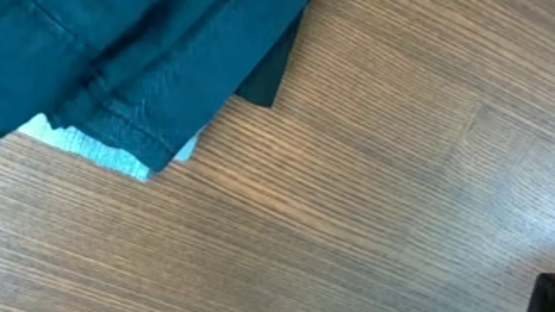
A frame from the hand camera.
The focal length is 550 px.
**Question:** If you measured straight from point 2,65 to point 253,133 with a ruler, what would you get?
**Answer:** approx. 12.6 centimeters

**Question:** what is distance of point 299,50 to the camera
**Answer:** approx. 25.5 centimeters

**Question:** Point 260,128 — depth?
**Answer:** approx. 26.1 centimeters

